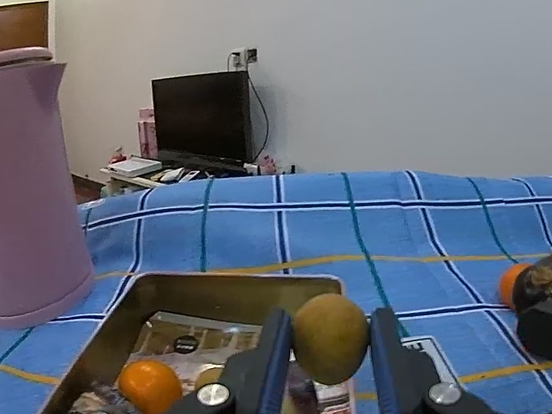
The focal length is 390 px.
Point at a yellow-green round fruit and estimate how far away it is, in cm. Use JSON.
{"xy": [330, 338], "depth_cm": 11.3}
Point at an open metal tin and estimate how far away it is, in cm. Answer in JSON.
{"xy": [118, 315], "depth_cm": 21.8}
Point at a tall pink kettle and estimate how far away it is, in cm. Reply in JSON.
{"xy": [6, 188], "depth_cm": 22.4}
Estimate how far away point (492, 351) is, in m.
0.247
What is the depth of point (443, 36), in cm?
126.6
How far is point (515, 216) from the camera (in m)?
0.419
